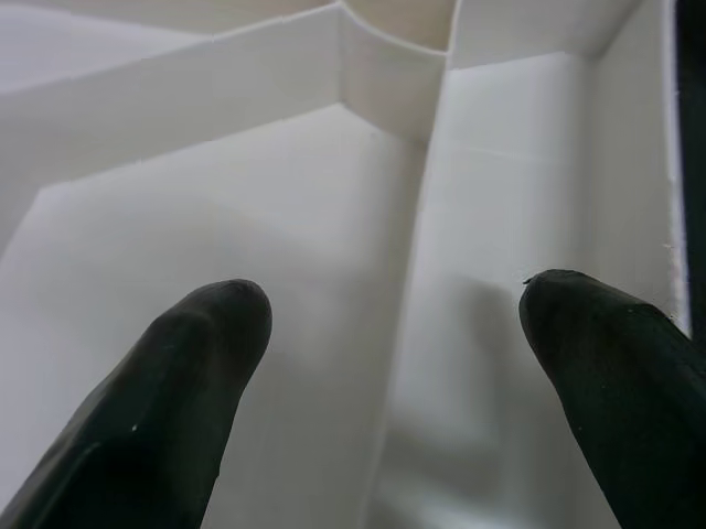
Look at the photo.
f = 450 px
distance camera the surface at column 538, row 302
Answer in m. 0.093 meters
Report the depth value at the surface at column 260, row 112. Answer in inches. 6.0 inches
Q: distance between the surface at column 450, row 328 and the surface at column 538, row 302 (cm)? 2.8 centimeters
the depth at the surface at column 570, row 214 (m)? 0.131 meters
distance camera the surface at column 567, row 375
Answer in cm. 8.4 centimeters
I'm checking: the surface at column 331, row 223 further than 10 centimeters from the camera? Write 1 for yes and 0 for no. 1
